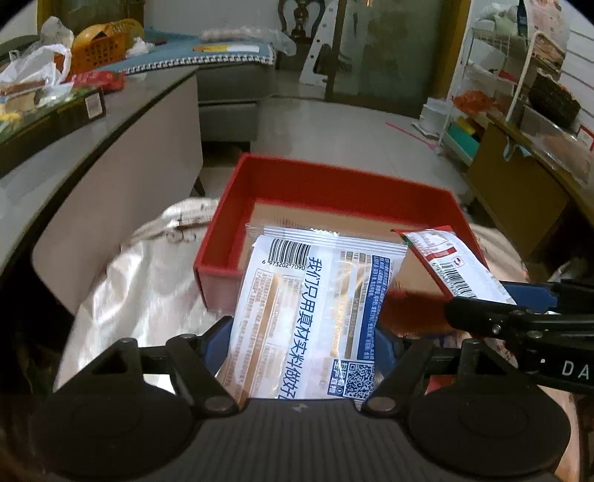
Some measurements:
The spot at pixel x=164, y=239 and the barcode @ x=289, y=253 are 20.7 cm apart.
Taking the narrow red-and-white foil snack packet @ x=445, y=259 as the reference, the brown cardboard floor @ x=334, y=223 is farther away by 19.7 cm.
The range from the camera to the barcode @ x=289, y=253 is 15.7 cm.
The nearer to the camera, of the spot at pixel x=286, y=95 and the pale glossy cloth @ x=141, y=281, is the pale glossy cloth @ x=141, y=281.
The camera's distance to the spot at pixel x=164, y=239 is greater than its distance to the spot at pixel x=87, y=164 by 7.7 cm.
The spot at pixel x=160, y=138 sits 41.1 cm from the camera.
